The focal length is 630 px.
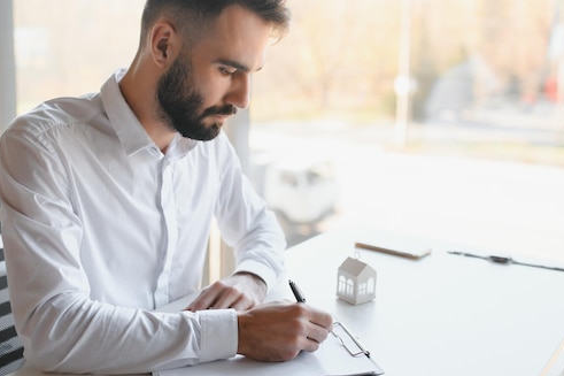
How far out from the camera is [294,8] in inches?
90.7

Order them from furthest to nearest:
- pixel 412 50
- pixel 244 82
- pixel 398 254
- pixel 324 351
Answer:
1. pixel 412 50
2. pixel 398 254
3. pixel 244 82
4. pixel 324 351

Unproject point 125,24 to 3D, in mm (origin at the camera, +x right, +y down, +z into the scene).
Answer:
(-616, -644, 2489)

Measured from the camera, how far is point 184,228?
1.52m

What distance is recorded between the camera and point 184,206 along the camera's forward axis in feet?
4.97

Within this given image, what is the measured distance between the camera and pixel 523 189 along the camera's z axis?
2.04 meters

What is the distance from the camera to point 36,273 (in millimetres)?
1082

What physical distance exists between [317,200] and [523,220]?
2.45ft

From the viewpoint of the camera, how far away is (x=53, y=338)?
103cm

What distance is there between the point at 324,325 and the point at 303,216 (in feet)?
4.33

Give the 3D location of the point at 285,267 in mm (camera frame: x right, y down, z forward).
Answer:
(9, 201, 1610)

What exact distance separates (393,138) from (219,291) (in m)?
1.12

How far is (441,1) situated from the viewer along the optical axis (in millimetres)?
2047

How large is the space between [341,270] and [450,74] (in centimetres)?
100

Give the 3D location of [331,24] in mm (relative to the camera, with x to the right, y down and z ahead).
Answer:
(175, -578, 2241)

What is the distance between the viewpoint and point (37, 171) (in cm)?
118

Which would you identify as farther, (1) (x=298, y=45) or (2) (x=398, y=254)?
(1) (x=298, y=45)

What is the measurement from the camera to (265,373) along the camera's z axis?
104 cm

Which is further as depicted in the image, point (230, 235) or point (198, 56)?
point (230, 235)

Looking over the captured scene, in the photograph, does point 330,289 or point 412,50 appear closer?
point 330,289

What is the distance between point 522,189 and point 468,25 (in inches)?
21.7

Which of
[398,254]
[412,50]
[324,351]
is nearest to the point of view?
[324,351]

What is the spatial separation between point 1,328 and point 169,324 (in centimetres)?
64
